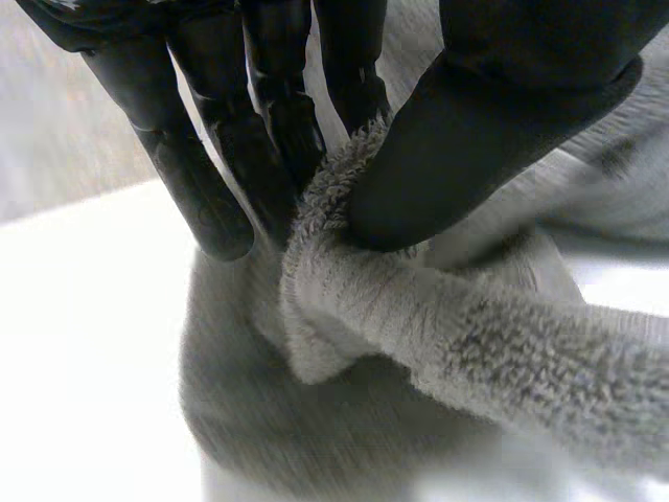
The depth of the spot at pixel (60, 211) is 61 centimetres.
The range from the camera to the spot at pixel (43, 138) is 59 centimetres.
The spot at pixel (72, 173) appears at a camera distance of 62 centimetres.
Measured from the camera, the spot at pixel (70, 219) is 57 centimetres away.
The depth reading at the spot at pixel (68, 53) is 56 centimetres.
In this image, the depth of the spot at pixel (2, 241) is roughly 55 centimetres.
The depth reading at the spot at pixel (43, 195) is 62 centimetres.
